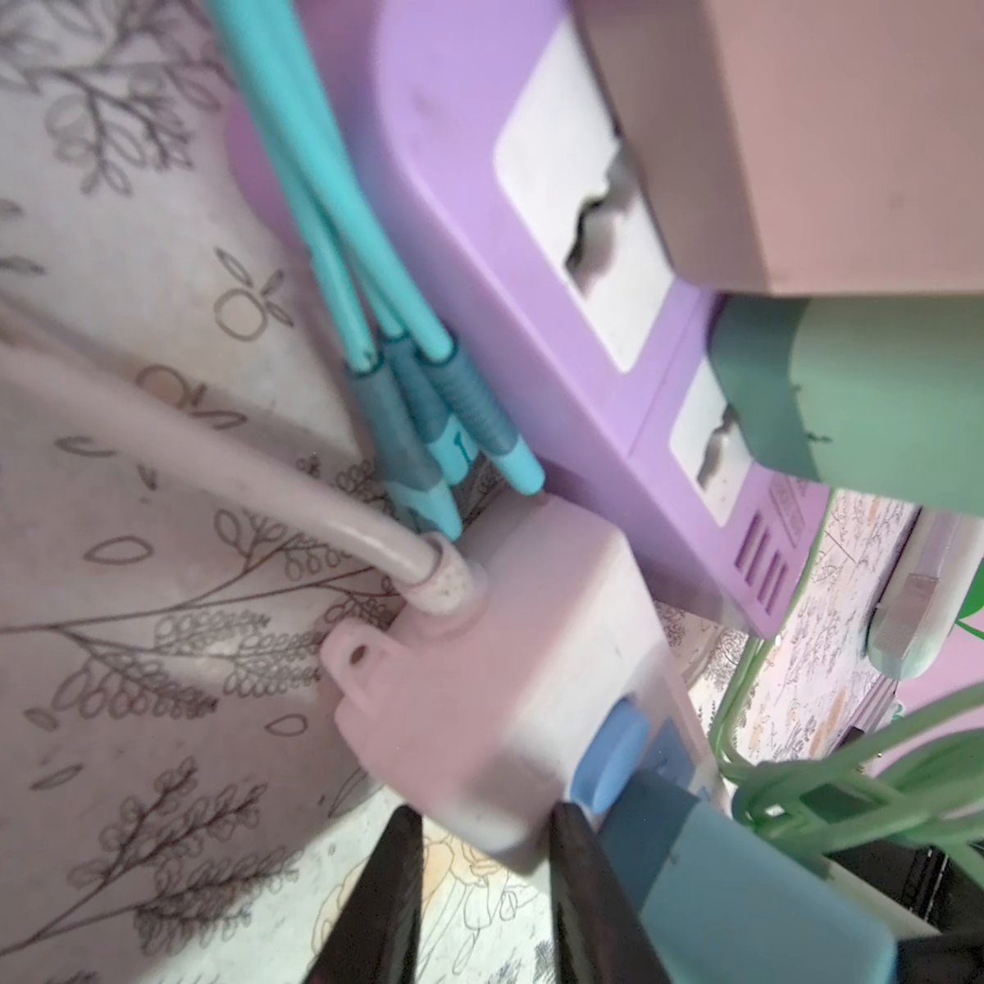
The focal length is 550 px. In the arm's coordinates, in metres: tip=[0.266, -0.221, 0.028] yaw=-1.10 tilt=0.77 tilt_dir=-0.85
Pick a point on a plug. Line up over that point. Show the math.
Plug: at (508, 705)
Going straight down, the gripper lands at: (483, 835)
Error right in the image ~ -0.002 m
Error up in the image ~ 0.029 m
Image right, in the arm's axes = (cos(yaw), sin(yaw)) = (cos(-1.10), sin(-1.10)) = (0.454, -0.891)
Image up, in the arm's axes = (-sin(yaw), cos(yaw)) = (0.891, 0.454)
Move = error right * image right + error up * image up = -0.002 * (0.454, -0.891) + 0.029 * (0.891, 0.454) = (0.025, 0.015) m
Target = tip + move = (0.266, -0.221) + (0.025, 0.015) = (0.291, -0.206) m
Distance to move = sqrt(0.025**2 + 0.015**2) = 0.029 m
Already lined up (within 0.02 m)? 0.029 >= 0.02, so no
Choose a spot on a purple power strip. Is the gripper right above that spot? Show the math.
Purple power strip: at (426, 66)
Going straight down, the gripper lands at: (483, 835)
Error right in the image ~ -0.017 m
Error up in the image ~ 0.096 m
Image right, in the arm's axes = (cos(yaw), sin(yaw)) = (cos(-1.10), sin(-1.10)) = (0.454, -0.891)
Image up, in the arm's axes = (-sin(yaw), cos(yaw)) = (0.891, 0.454)
Move = error right * image right + error up * image up = -0.017 * (0.454, -0.891) + 0.096 * (0.891, 0.454) = (0.078, 0.059) m
Target = tip + move = (0.266, -0.221) + (0.078, 0.059) = (0.344, -0.162) m
Distance to move = sqrt(0.078**2 + 0.059**2) = 0.098 m
Lined up (within 0.02 m)? 0.098 >= 0.02, so no
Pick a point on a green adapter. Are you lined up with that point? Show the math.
Green adapter: at (935, 401)
Going straight down, the gripper lands at: (483, 835)
Error right in the image ~ 0.039 m
Error up in the image ~ 0.069 m
Image right, in the arm's axes = (cos(yaw), sin(yaw)) = (cos(-1.10), sin(-1.10)) = (0.454, -0.891)
Image up, in the arm's axes = (-sin(yaw), cos(yaw)) = (0.891, 0.454)
Move = error right * image right + error up * image up = 0.039 * (0.454, -0.891) + 0.069 * (0.891, 0.454) = (0.079, -0.003) m
Target = tip + move = (0.266, -0.221) + (0.079, -0.003) = (0.345, -0.224) m
Distance to move = sqrt(0.079**2 + (-0.003)**2) = 0.079 m
Lined up (within 0.02 m)? 0.079 >= 0.02, so no
